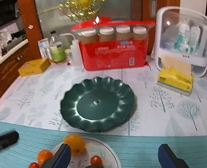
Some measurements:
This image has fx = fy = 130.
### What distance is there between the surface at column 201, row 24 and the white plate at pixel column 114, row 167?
62.5 cm

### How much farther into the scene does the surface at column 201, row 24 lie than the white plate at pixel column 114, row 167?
14.8 cm

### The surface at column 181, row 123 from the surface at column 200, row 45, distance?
35.0 cm

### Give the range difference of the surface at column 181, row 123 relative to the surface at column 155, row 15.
-26.3 cm

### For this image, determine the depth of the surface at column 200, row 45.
43.3 cm

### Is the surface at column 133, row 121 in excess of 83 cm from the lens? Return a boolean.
false

